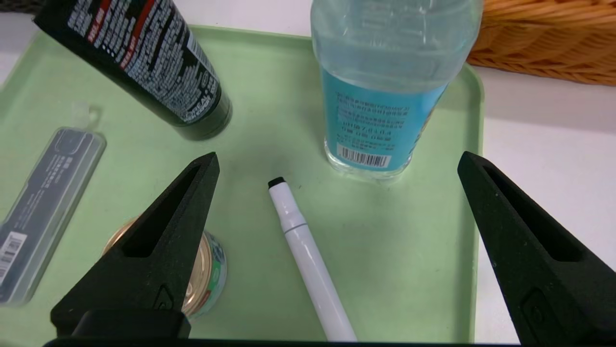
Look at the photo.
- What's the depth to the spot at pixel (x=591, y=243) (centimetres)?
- It's 19.5 cm away.
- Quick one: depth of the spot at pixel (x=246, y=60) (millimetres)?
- Looks like 263 mm.
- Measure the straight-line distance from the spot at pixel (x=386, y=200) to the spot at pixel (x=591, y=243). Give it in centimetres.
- I'd say 12.9 cm.
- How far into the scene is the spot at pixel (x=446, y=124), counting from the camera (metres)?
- Roughly 0.227 m from the viewpoint.
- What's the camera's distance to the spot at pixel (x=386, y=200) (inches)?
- I'd estimate 8.3 in.
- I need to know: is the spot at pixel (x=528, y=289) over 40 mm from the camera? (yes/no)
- yes
